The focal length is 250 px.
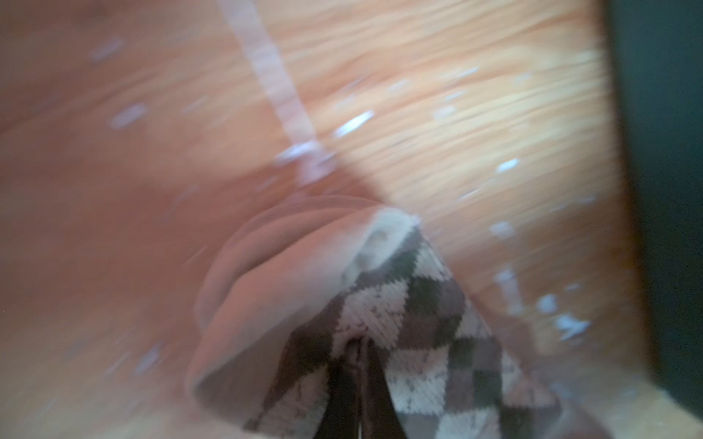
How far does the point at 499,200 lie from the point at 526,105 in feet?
0.129

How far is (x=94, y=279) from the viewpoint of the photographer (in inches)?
3.07

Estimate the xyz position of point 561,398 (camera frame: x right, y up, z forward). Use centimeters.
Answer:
(10.3, -8.8, 12.4)

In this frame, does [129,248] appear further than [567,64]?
No

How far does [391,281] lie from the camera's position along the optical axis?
0.294 feet

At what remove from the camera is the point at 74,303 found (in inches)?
3.05

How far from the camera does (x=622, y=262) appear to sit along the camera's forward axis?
125mm

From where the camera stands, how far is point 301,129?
0.087m

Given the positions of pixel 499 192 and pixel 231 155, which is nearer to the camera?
pixel 231 155

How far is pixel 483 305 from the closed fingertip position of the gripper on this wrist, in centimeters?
6.0

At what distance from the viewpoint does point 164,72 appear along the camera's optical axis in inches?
3.02

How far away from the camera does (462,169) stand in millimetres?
101

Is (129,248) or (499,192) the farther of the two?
(499,192)

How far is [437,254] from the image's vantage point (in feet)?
0.332

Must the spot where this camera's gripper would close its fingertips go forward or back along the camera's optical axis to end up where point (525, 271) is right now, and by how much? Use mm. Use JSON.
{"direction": "forward", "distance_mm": 19}

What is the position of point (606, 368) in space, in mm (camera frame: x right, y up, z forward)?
(130, -77, 129)

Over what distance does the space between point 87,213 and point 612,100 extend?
211 millimetres

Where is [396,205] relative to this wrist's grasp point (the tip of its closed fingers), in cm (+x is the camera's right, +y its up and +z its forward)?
(1.6, 5.3, 0.3)

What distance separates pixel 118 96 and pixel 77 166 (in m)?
0.023

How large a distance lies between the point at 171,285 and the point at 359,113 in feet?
0.280

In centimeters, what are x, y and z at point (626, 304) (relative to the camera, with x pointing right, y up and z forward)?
(14.0, -4.5, 12.8)

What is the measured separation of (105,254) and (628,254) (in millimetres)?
223

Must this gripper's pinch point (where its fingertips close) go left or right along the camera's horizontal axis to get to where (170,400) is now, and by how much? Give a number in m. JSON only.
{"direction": "left", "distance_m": 0.065}

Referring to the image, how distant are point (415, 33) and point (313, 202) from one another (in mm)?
70

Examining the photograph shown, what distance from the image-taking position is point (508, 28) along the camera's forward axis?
0.328 feet
